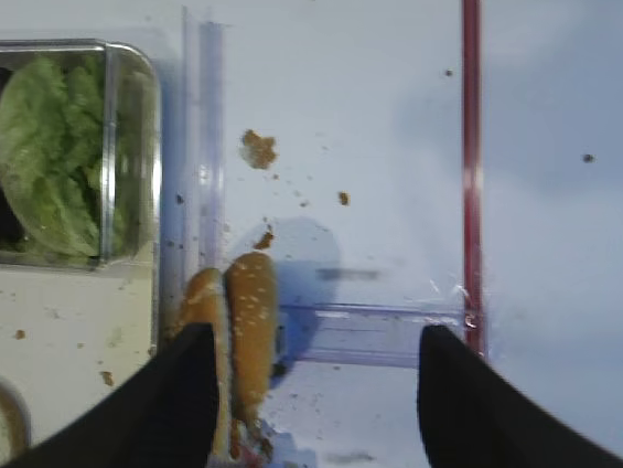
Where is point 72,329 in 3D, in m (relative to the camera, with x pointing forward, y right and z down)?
(0.363, -0.158, 0.063)

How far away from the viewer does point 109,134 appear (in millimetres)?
316

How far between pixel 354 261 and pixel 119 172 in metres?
0.154

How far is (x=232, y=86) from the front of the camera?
350 mm

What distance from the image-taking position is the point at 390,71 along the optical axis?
335mm

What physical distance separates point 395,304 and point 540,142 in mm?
131

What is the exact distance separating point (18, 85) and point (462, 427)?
324 millimetres

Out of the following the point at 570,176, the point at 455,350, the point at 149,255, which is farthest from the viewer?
the point at 149,255

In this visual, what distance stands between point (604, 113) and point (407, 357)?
0.187 meters

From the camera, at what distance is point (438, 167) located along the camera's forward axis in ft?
1.084

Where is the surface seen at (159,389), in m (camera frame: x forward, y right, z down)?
(0.089, -0.025, 0.025)

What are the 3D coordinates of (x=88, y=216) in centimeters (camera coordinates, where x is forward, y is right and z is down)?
(32.9, -13.5, -1.0)

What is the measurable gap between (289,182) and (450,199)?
10.1 cm

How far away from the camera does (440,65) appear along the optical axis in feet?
1.085

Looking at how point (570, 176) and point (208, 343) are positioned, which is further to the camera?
point (570, 176)

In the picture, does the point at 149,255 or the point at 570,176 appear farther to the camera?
the point at 149,255

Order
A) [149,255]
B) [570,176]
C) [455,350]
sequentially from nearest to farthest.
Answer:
1. [455,350]
2. [570,176]
3. [149,255]

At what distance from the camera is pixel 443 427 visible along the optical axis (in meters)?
0.100

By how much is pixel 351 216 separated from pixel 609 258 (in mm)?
153

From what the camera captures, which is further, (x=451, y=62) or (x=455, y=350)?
(x=451, y=62)

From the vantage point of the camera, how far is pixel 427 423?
0.366ft

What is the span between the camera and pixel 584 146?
318 millimetres

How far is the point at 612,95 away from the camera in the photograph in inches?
12.42
